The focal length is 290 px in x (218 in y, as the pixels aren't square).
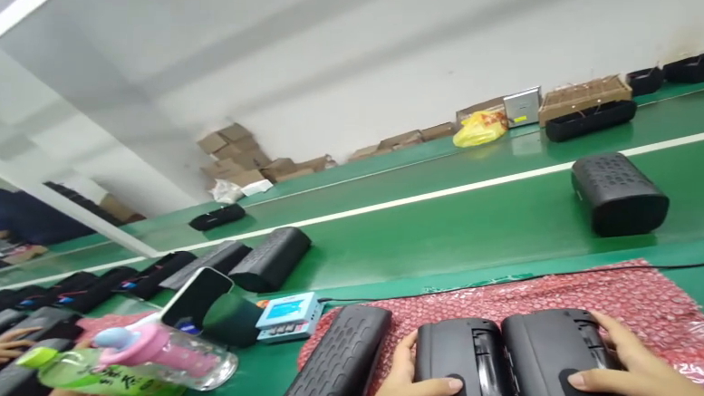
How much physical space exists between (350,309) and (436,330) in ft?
0.599

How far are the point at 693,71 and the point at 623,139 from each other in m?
0.463

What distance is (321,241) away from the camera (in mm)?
871

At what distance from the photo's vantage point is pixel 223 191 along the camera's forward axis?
1968mm

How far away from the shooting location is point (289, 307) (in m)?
0.534

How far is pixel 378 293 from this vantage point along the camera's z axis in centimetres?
50.2

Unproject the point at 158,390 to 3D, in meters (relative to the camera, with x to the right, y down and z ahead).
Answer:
(-0.324, 0.424, 0.468)

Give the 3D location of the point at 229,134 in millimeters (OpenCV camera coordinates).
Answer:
(-1357, -901, 4123)

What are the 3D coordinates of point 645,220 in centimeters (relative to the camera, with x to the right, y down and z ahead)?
(44.5, 3.5, 35.6)

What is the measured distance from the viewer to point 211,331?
49.4 centimetres

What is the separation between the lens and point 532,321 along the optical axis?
0.224 meters

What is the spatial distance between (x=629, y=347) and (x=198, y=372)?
1.969 ft

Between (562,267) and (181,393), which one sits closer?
(562,267)

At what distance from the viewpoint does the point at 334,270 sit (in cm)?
67.7

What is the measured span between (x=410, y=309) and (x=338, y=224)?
568 millimetres

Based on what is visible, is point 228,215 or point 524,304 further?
point 228,215

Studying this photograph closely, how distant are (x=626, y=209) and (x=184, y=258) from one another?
1276 millimetres

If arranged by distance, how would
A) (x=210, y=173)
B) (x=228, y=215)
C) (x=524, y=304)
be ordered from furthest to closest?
(x=210, y=173) > (x=228, y=215) > (x=524, y=304)

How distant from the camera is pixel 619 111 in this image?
806mm

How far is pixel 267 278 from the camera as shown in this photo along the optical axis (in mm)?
670

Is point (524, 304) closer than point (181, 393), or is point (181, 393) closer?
point (524, 304)

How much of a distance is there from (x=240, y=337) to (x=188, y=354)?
8.8 centimetres

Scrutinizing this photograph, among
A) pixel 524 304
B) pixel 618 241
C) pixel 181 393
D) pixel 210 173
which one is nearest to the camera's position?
pixel 524 304
